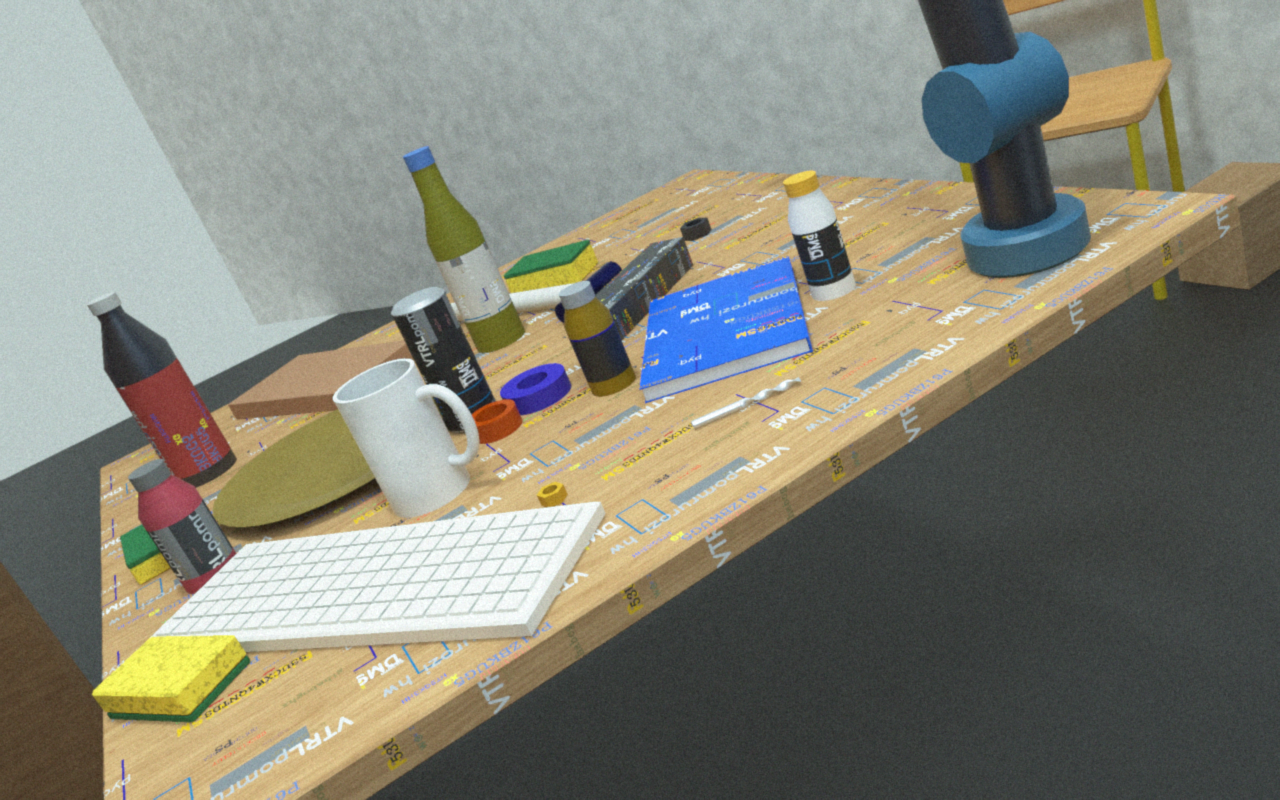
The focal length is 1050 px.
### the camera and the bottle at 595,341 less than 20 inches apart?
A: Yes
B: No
B: No

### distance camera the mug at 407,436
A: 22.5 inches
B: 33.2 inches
B: 33.2 inches

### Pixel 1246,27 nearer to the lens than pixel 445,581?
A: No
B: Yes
A: No

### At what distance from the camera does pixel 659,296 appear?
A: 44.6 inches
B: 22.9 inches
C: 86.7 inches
A: 44.6 inches

